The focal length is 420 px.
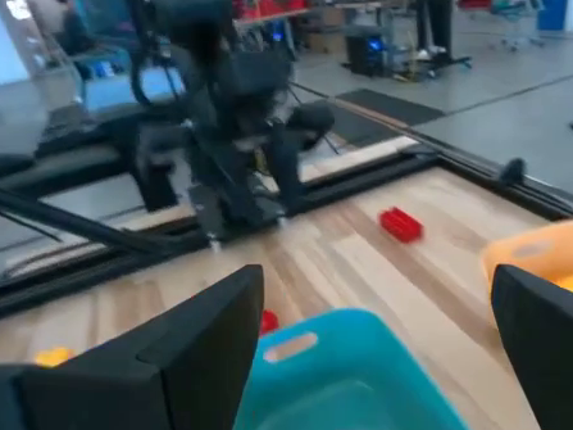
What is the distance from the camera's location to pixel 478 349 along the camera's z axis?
0.377 meters

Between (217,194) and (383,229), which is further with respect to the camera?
(217,194)

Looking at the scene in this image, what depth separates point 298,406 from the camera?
362 millimetres

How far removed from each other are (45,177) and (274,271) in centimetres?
59.7

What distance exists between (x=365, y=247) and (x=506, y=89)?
3844 millimetres

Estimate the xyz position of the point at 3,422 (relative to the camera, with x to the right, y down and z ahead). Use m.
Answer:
(-0.025, 0.018, 0.040)

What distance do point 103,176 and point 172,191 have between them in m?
0.149

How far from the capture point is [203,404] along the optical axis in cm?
7.4

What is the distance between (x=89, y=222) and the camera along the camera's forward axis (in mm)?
582

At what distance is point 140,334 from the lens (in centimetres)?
7.1

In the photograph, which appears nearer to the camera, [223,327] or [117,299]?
[223,327]

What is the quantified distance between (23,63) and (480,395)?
566.2cm

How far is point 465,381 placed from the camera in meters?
0.352

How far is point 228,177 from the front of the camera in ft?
1.271

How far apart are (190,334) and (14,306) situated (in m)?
0.620

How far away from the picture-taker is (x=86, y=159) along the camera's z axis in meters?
0.931

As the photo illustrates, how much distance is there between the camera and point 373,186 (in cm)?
70.0

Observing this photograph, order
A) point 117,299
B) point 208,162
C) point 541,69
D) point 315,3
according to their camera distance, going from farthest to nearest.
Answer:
1. point 315,3
2. point 541,69
3. point 117,299
4. point 208,162

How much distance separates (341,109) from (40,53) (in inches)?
132.95

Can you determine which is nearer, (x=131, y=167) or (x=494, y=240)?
(x=494, y=240)

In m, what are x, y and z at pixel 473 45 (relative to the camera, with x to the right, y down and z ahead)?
(2.406, -2.185, 5.055)

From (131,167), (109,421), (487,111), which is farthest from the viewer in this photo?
(487,111)

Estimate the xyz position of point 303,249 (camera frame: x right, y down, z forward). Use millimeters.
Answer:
(25, 48, 585)
